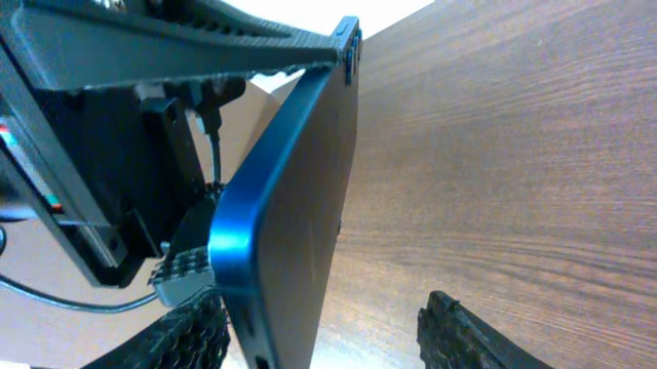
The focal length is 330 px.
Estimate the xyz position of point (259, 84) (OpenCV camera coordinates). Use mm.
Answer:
(-194, -290, 975)

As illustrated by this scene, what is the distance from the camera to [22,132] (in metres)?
0.088

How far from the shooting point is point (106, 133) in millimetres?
109

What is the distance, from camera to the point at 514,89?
0.343 meters

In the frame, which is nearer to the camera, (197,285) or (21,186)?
(21,186)

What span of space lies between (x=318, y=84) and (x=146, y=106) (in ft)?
0.277

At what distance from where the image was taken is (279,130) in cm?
7.1

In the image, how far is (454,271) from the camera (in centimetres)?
30.6

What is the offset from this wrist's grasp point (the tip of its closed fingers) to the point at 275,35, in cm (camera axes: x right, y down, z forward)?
(-1.5, -8.1, 0.8)

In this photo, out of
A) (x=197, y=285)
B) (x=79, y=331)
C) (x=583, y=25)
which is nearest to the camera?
(x=197, y=285)

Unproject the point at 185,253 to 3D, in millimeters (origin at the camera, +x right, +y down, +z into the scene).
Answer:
(-60, 30, 142)

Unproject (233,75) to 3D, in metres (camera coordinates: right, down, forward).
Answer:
(-0.026, -0.030, 0.092)

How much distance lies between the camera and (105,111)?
0.355 feet

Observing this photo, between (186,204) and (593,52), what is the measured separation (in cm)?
36.0

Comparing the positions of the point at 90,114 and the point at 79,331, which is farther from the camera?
the point at 79,331

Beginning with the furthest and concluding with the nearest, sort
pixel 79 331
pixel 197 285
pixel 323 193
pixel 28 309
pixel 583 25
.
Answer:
pixel 79 331, pixel 28 309, pixel 583 25, pixel 197 285, pixel 323 193

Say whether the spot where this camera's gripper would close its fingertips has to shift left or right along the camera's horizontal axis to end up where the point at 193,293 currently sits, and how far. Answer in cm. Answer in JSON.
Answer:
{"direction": "left", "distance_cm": 5.4}

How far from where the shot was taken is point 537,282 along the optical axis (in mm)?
250

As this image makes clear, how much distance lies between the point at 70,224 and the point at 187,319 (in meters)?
0.078

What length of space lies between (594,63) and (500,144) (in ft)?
0.330

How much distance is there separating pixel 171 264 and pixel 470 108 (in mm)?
352

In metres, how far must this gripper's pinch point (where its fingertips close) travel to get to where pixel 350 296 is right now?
0.313

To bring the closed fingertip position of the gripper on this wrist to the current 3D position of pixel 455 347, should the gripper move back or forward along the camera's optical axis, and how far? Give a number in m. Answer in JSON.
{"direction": "back", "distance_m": 0.021}

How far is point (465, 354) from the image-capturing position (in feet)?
0.226

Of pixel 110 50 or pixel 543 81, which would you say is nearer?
pixel 110 50

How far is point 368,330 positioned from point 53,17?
0.354 metres

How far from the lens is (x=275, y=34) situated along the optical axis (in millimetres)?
102
